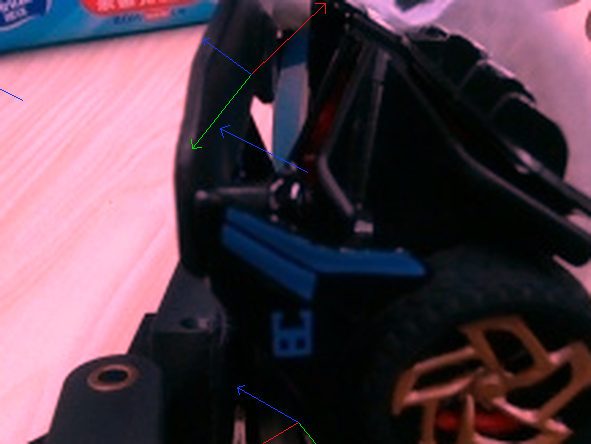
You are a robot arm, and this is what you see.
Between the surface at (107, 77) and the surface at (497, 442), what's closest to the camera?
The surface at (497, 442).

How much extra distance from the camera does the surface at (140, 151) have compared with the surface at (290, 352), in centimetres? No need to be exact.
~19 centimetres.

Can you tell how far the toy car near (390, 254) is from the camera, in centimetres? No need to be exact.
~6 centimetres.

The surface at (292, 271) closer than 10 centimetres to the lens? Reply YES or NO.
YES.

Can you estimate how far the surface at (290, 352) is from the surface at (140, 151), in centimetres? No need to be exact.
~20 centimetres.

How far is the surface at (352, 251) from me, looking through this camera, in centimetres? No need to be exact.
~6 centimetres.

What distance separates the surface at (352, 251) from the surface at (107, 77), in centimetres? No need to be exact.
~25 centimetres.

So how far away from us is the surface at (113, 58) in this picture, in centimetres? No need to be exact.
~29 centimetres.

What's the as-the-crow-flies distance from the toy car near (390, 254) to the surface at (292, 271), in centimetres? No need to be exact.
~1 centimetre.

